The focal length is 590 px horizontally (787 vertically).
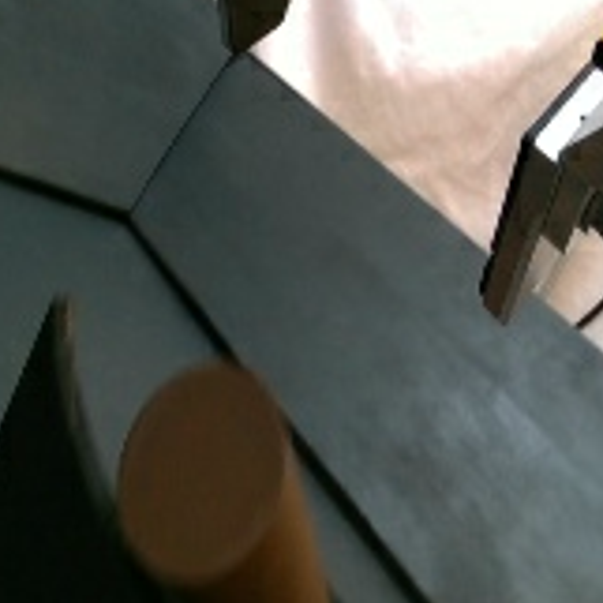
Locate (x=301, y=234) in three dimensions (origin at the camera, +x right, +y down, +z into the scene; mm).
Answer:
(0, -41, 475)

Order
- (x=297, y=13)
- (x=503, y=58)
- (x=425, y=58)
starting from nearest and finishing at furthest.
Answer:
(x=503, y=58) → (x=425, y=58) → (x=297, y=13)

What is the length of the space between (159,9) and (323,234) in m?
0.23

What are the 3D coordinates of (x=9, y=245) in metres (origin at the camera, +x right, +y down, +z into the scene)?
(-0.173, -0.025, 0.353)

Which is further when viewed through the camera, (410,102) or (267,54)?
(267,54)

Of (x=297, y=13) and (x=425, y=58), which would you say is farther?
(x=297, y=13)

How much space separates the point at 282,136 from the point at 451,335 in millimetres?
219

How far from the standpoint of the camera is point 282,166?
0.52m

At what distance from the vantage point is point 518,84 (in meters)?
0.56

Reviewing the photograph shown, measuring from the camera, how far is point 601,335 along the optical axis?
0.49 m

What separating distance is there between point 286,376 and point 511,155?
304 millimetres

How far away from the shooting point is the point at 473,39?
22.80 inches

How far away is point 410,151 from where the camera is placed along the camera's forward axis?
610mm

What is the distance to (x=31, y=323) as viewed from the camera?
1.008 feet

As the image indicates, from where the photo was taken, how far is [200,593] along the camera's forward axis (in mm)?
131

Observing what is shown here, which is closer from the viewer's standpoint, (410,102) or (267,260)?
(267,260)

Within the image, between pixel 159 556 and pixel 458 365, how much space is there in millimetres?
310

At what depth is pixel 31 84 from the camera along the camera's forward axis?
1.395 feet

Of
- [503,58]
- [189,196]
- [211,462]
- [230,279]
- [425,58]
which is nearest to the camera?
[211,462]

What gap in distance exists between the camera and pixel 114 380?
31.6 cm

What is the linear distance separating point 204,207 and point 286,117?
0.12 metres

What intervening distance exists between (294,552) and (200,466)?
0.03 metres

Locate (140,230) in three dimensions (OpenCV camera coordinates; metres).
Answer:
(-0.131, -0.044, 0.485)
